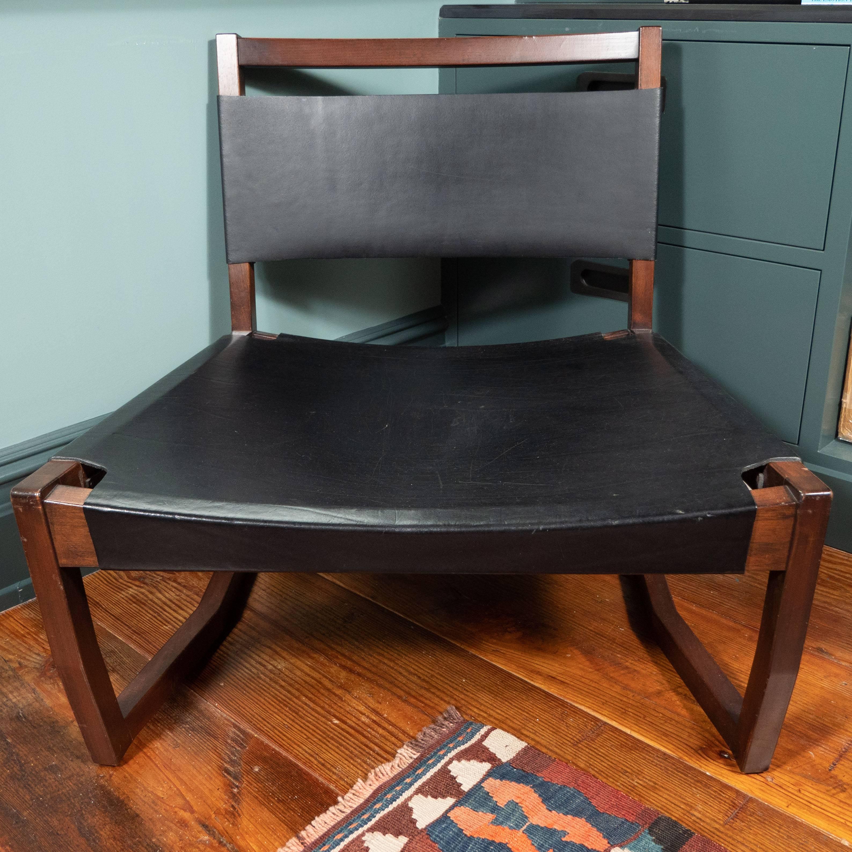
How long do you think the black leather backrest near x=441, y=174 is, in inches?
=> About 20.1in.
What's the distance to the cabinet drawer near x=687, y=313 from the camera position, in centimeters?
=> Its depth is about 175.4cm.
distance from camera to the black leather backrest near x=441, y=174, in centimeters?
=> 156.9cm or so.
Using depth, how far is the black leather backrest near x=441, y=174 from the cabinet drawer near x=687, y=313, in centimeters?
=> Around 40.7cm.
